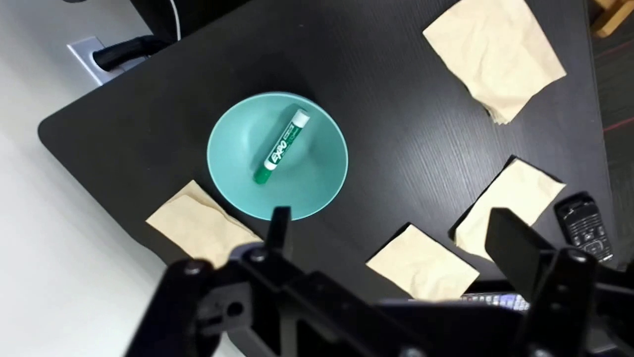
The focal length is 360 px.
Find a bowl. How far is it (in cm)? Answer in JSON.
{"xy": [312, 183], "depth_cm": 50.6}
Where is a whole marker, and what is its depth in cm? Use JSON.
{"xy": [283, 146], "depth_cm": 48.6}
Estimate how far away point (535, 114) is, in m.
0.49
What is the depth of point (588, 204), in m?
0.56
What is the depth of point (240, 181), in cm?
50.0
